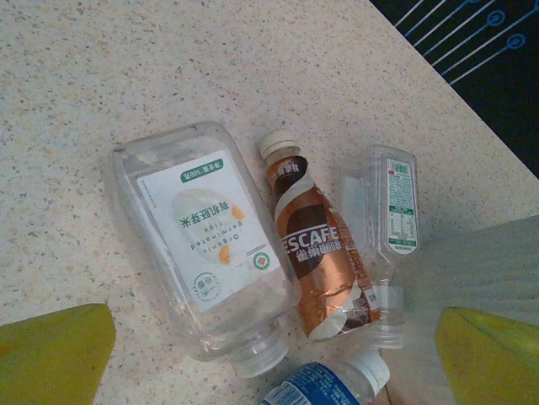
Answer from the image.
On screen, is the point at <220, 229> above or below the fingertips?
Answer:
In the frame, the point at <220, 229> is above the fingertips.
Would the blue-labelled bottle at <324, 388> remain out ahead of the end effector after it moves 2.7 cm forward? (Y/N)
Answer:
Y
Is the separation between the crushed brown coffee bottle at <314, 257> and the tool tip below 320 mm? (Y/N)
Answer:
Y
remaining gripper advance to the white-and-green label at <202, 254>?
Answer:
Estimated 9.4 cm.
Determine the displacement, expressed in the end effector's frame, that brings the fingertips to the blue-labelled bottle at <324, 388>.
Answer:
In the end effector's own frame, reaching the blue-labelled bottle at <324, 388> takes a move of 3.3 cm right, 12.6 cm down and 6.3 cm forward.
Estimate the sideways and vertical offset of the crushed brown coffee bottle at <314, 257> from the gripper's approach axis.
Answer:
Shift 2.8 cm right and 6.5 cm down.
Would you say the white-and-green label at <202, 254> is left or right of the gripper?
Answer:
That's left.
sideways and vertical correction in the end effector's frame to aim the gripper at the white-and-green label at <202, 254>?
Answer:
It's 4.3 cm left and 4.5 cm down in the gripper's frame.
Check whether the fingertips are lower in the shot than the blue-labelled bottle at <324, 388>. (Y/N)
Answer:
N.
